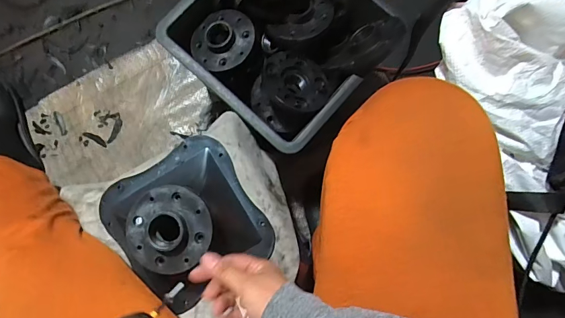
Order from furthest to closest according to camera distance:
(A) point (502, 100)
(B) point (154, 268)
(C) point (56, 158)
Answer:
(C) point (56, 158) > (A) point (502, 100) > (B) point (154, 268)

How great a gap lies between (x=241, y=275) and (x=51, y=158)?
0.593 m

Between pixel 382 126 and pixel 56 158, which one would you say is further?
pixel 56 158

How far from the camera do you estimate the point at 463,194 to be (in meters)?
0.339

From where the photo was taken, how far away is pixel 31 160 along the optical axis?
74.9cm

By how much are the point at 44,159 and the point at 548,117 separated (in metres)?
0.856

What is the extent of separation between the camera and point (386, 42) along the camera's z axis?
1.659 feet

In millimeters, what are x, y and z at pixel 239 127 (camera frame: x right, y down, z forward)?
(-59, -43, 523)

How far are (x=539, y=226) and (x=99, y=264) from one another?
0.546 meters

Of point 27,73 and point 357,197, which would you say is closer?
point 357,197

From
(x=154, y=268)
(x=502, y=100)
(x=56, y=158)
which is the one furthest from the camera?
(x=56, y=158)

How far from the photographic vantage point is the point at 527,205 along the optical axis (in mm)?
510

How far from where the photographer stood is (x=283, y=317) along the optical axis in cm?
33.5

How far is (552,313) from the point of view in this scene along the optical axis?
2.316ft

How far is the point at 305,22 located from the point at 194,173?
261mm

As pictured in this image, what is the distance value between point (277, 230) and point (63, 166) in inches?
20.39

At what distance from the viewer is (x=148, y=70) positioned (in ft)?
2.527

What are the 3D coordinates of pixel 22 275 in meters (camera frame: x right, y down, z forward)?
(-0.275, 0.124, 0.395)

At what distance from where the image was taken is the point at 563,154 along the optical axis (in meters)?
0.491

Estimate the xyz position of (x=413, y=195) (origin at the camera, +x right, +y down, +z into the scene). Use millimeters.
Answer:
(117, 33, 350)

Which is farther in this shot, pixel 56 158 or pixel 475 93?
pixel 56 158

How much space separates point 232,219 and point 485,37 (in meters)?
0.366

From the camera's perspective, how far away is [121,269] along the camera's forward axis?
0.455 meters
